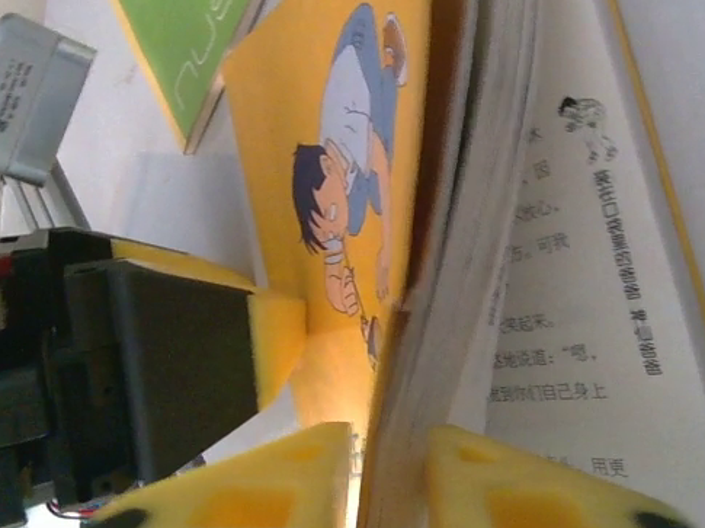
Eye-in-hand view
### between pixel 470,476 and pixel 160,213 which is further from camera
Pixel 160,213

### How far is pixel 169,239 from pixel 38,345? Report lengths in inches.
Approx. 5.7 inches

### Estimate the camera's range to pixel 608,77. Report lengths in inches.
Approx. 4.8 inches

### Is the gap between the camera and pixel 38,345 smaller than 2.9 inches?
No

